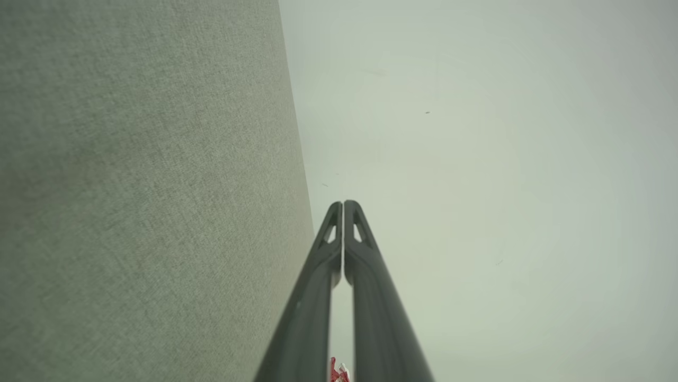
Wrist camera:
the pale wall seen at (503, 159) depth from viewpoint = 24 in
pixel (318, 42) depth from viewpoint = 21 in
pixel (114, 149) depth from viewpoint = 5 in
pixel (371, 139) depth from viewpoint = 24 in
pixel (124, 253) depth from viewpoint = 5 in
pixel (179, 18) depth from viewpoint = 7 in
